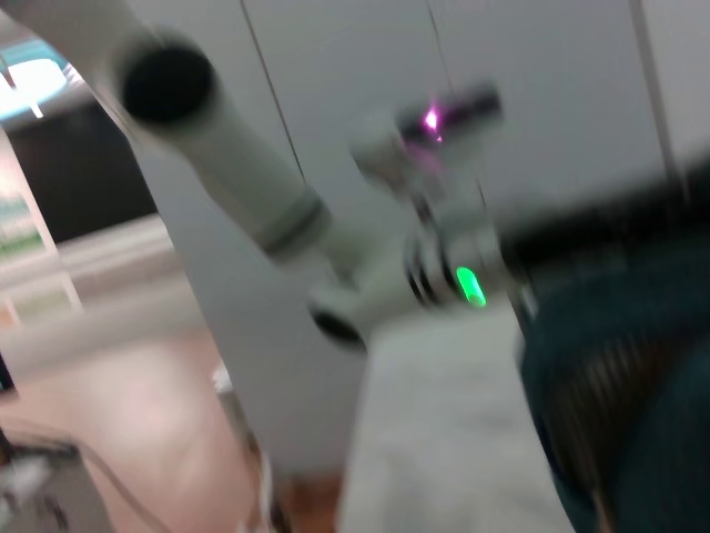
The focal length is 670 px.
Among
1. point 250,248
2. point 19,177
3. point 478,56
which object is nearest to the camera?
point 478,56

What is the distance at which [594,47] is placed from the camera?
4.135 ft

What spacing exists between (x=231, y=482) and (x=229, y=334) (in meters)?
0.421

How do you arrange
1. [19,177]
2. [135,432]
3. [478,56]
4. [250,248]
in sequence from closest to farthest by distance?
[478,56], [250,248], [135,432], [19,177]

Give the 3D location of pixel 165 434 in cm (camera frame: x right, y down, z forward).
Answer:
(-61.8, 52.1, 212.3)

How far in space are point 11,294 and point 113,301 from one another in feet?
1.595

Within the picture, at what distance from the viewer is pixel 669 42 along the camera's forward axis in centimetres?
116.3

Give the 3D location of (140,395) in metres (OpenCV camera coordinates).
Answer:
(-0.800, 0.457, 2.434)

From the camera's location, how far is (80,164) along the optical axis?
11.315 feet

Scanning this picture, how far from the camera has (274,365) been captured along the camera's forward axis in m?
1.681

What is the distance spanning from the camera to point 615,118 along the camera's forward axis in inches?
51.12

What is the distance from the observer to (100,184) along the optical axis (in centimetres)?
346.7

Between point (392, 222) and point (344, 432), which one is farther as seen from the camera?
point (344, 432)

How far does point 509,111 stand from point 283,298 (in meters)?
0.668

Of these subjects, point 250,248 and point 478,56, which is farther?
point 250,248

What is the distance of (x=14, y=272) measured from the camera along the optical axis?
3.541 meters

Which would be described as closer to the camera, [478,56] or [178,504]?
[478,56]

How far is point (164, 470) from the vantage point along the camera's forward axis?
76.32 inches

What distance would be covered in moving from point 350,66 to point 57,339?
2.570 meters

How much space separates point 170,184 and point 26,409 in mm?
1573

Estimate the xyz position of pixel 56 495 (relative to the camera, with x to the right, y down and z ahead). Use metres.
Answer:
(-0.597, 0.442, 1.320)

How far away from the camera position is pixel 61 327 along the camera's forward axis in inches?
135.32

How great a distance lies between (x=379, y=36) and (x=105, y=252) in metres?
2.575
